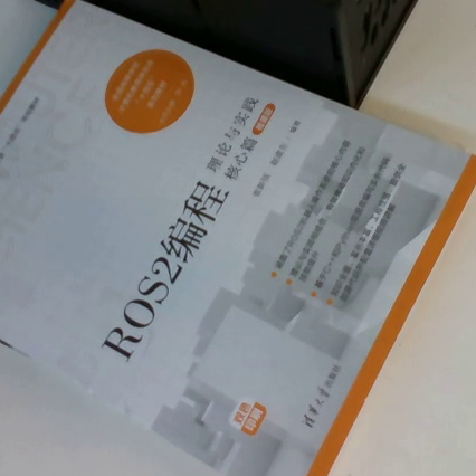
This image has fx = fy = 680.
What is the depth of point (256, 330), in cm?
32.3
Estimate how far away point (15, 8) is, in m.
0.459
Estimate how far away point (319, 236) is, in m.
0.332
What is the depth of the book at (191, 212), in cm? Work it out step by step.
Physical span ≈ 18.9 cm
Edges: (97, 397), (262, 74)
Span in the image = √((262 − 97)² + (397 − 74)²) = 363 px
Depth = focal length × physical span / span in the image = 680 × 18.9 / 363 = 35.4 cm
